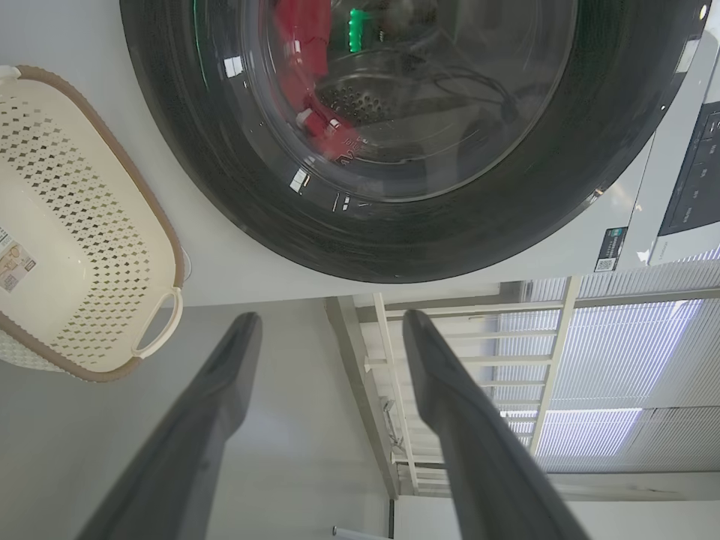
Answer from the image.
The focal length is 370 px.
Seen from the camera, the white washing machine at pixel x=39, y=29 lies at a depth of 355 millimeters.
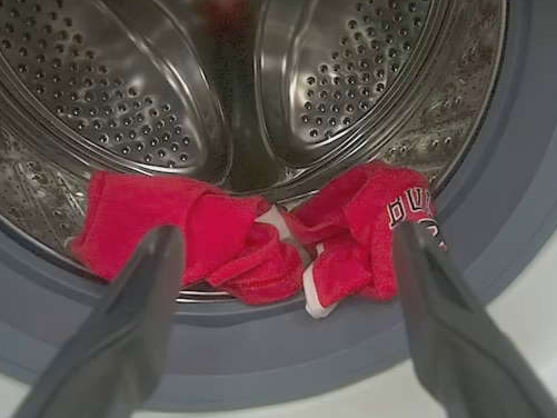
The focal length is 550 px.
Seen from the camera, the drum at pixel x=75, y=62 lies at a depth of 548 millimeters.
